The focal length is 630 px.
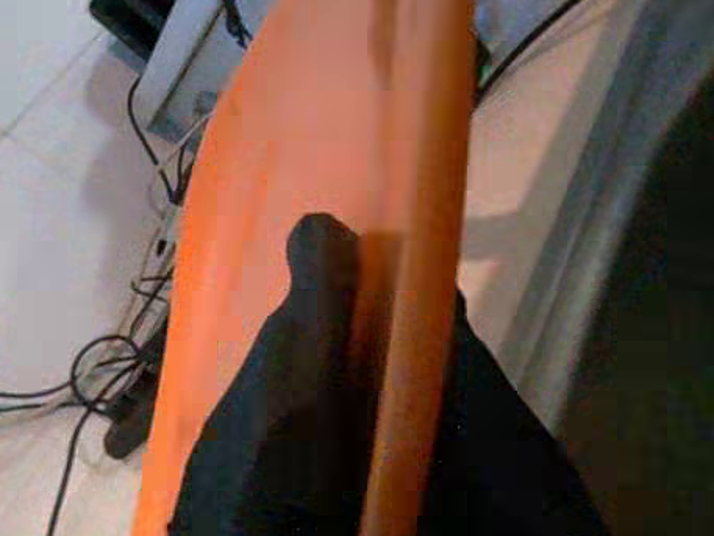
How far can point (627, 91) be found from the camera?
0.312 m

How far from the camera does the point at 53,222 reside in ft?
2.552

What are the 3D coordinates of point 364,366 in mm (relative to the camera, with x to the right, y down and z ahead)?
(1, 11, 71)

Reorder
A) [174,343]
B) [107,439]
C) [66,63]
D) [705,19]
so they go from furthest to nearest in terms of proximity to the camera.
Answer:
[66,63], [107,439], [705,19], [174,343]

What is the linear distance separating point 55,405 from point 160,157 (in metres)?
0.354

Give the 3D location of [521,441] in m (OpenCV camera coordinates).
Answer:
(0.016, 0.017, 0.064)

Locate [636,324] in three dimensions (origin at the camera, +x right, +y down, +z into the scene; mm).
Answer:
(108, 22, 250)

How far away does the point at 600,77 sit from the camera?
34.3 centimetres

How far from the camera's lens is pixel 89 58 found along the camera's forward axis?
83.1 centimetres

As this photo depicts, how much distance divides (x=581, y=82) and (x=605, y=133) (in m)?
0.065

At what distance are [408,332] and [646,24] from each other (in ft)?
1.093

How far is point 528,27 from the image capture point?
0.453m

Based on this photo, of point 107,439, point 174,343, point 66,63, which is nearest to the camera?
point 174,343

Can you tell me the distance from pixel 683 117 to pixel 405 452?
267 mm

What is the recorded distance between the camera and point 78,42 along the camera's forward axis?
828mm

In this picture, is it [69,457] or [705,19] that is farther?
[69,457]

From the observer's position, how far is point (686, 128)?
27.6 centimetres

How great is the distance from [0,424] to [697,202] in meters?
0.743

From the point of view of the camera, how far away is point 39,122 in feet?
2.591

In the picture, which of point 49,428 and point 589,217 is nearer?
point 589,217

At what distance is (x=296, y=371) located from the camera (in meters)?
0.066

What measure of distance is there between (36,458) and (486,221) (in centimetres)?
63.9

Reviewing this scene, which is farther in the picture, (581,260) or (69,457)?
(69,457)
